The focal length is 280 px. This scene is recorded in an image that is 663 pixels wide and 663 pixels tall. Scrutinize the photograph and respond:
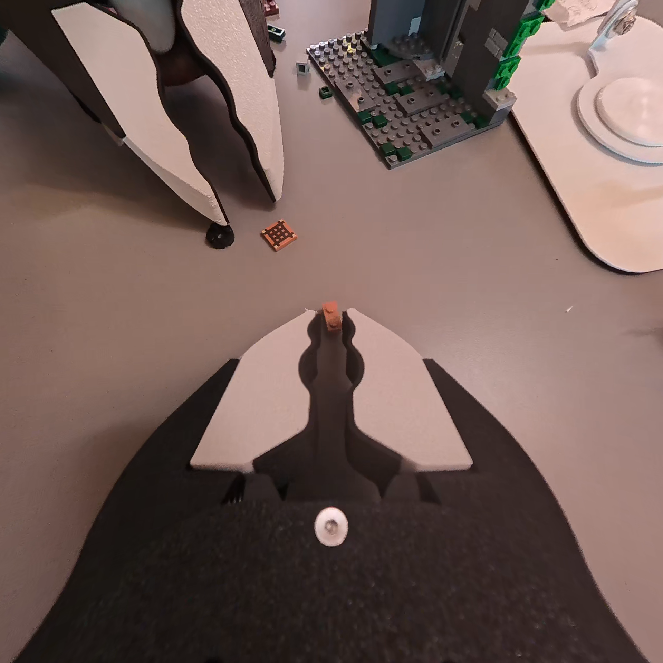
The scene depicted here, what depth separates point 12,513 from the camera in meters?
0.126

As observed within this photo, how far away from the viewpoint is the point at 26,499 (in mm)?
128

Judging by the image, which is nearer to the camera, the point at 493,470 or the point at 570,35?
the point at 493,470

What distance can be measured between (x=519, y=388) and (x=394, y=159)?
0.528 ft

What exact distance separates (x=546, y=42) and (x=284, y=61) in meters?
0.212

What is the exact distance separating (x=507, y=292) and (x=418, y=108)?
0.473 feet

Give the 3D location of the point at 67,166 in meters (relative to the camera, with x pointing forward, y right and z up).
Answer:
(0.181, -0.171, 0.107)

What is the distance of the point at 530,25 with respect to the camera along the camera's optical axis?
15.7cm

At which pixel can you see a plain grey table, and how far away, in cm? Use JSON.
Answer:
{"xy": [466, 323], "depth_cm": 16.0}

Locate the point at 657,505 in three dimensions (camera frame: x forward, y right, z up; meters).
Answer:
(0.135, 0.159, -0.084)

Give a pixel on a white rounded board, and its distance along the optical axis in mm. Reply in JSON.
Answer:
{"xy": [592, 201], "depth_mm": 182}

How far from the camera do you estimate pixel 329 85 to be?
209 mm

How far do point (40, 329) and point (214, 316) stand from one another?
9.2cm

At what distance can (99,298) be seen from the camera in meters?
0.156

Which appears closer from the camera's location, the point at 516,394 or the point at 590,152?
the point at 516,394

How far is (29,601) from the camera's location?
0.117 m

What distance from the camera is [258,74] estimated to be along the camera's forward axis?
13.4 centimetres

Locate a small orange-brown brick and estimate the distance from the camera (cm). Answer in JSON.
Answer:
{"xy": [332, 317], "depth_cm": 14.9}

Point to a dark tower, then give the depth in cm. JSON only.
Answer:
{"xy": [412, 104], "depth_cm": 19.7}

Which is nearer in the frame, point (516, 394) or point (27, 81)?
point (516, 394)

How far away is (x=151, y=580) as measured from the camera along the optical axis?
0.142ft
